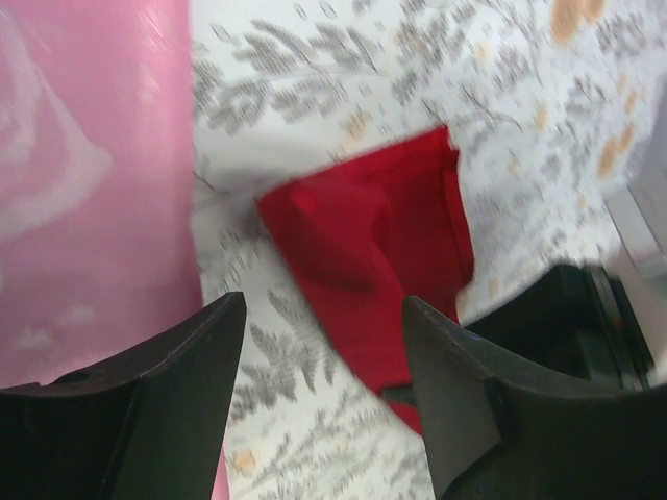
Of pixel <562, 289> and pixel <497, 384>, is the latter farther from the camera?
no
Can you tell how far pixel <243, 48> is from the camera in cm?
14.5 cm
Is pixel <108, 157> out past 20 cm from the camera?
no
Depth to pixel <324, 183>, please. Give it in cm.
17.0 cm
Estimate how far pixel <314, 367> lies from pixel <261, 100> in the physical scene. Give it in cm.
14.0 cm
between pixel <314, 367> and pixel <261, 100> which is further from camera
pixel <314, 367>
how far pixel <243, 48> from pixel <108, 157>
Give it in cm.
6.1 cm
